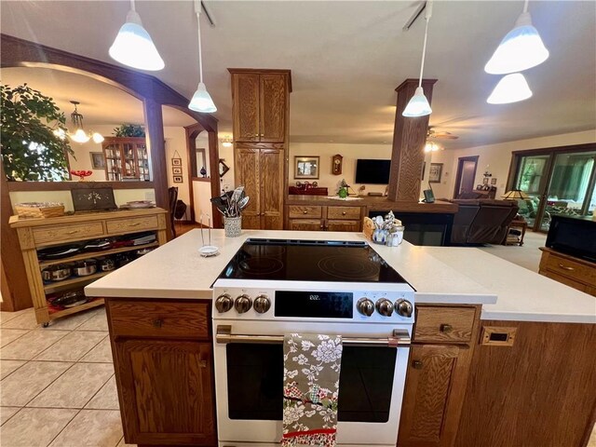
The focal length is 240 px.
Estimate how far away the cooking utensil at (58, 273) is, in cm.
209.3
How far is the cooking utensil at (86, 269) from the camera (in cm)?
221.9
